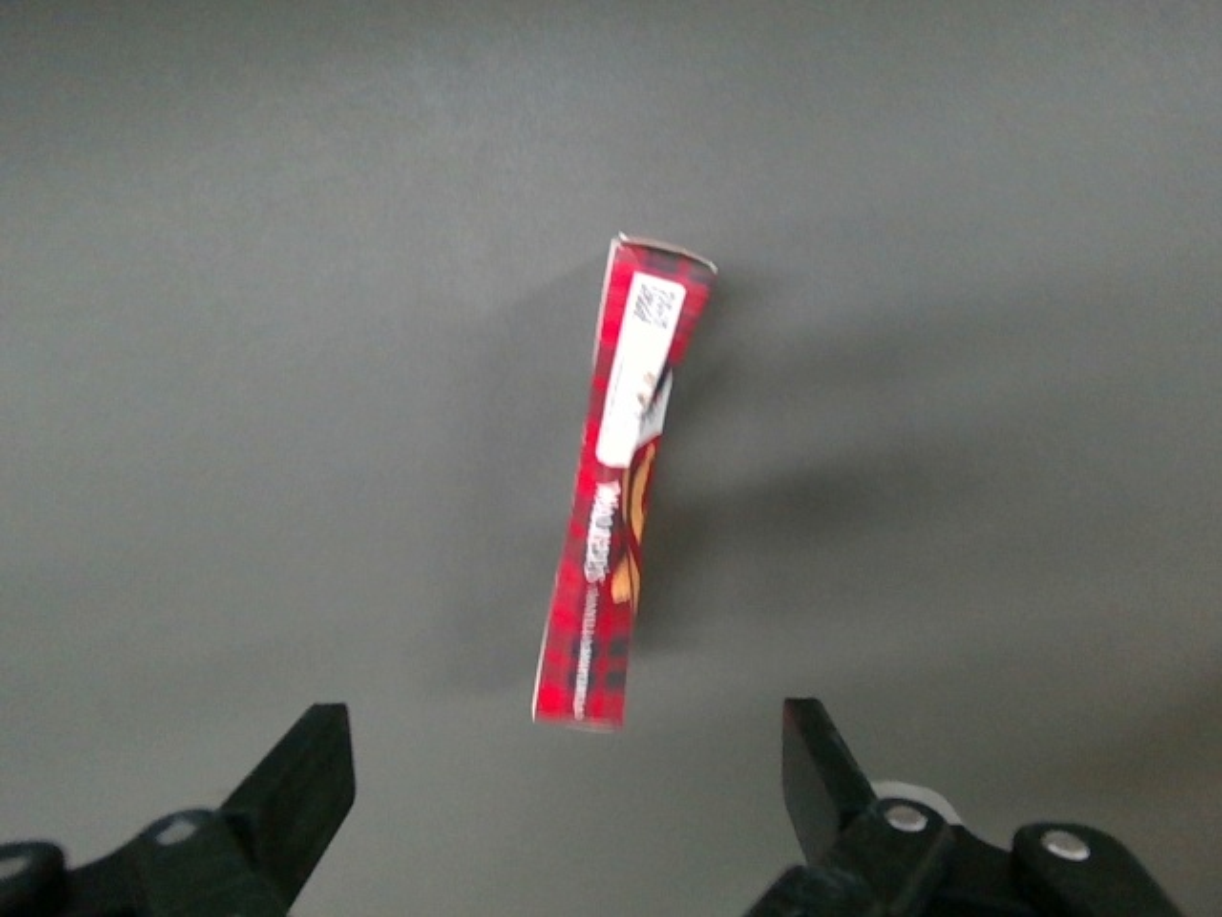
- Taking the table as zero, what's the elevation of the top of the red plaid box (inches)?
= 4.0
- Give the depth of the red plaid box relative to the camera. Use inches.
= 11.2
